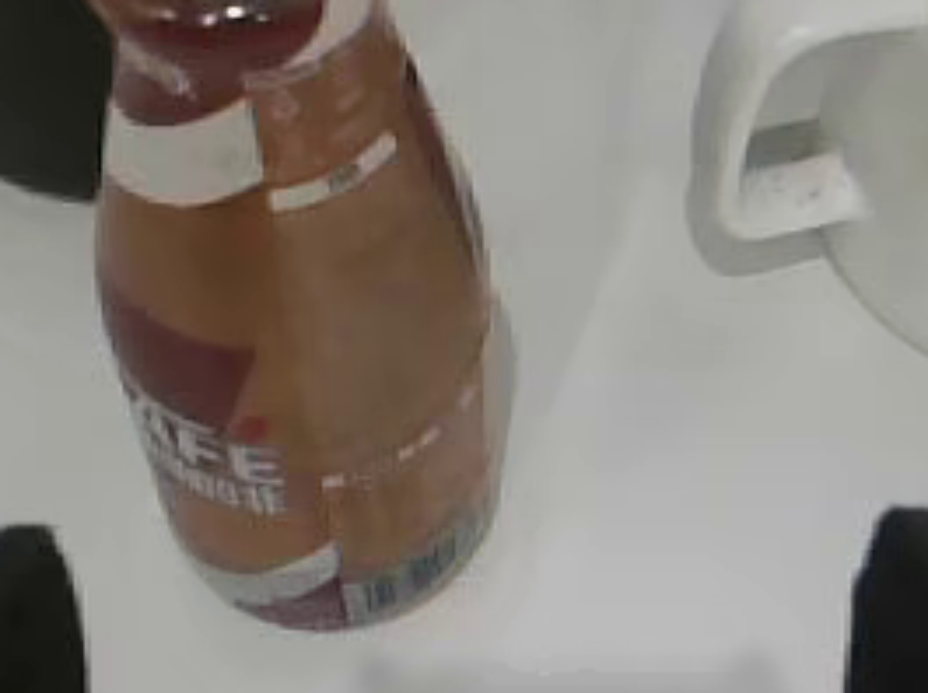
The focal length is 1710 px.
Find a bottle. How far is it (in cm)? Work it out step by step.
Position in the image: (292, 239)
Opposite edges: (107, 180), (425, 95)
Size in pixels = sqrt((425 - 107)^2 + (180 - 95)^2) = 329 px
Real size ≈ 4.1 cm
Distance from the camera = focal length * real size / size in pixels = 1710 * 4.1 / 329 = 21.3 cm
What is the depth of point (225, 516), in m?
0.248
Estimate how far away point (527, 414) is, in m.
0.303
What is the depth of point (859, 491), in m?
0.292
